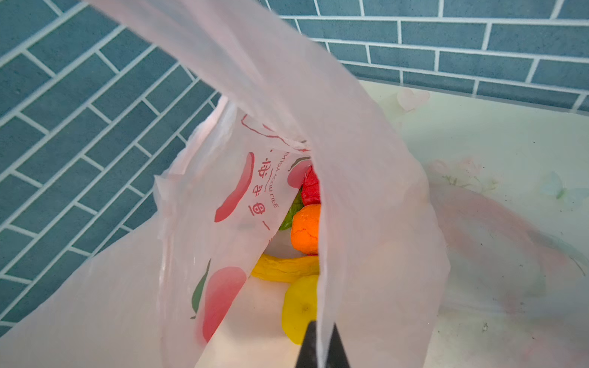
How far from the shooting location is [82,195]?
0.446 meters

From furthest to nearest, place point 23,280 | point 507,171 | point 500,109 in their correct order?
1. point 23,280
2. point 500,109
3. point 507,171

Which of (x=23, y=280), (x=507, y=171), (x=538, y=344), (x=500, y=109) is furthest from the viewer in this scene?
(x=23, y=280)

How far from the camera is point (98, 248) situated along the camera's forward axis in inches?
19.18

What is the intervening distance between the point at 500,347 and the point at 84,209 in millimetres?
599

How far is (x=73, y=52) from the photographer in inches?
15.27

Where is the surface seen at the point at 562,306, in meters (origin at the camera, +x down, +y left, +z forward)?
(0.107, -0.250, 0.214)

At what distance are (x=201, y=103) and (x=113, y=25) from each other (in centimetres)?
17.2

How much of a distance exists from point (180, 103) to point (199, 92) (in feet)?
0.148

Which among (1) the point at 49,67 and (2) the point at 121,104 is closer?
(1) the point at 49,67

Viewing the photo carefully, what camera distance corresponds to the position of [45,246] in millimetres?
431

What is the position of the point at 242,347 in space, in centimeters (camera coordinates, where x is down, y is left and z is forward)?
(18.0, 6.0, 30.2)

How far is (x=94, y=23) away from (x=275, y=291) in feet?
1.457

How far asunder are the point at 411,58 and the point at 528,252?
1.118 feet

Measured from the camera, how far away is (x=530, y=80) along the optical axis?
0.337 m

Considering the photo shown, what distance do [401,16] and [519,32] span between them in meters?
0.167

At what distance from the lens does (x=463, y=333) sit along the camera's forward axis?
23.2cm

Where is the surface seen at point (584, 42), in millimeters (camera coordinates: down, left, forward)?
(-157, -343, 272)

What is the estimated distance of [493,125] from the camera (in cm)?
33.9

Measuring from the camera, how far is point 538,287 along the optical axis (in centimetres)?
22.8

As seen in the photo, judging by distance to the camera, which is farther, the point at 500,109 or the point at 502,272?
the point at 500,109

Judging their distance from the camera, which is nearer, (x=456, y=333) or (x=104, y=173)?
(x=456, y=333)

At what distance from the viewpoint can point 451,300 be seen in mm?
249
